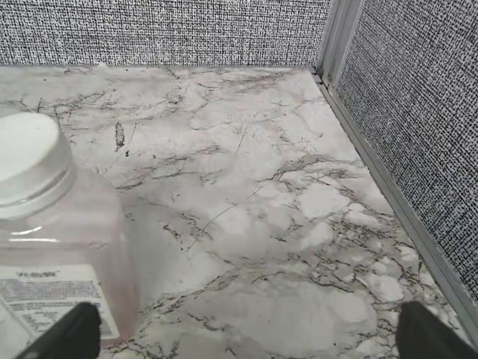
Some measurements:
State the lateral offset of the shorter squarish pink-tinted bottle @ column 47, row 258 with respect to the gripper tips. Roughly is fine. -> 93mm to the left
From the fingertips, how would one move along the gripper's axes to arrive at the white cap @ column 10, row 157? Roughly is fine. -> 97mm to the left; 30mm up; 44mm forward
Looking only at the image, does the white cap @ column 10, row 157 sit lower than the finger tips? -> no
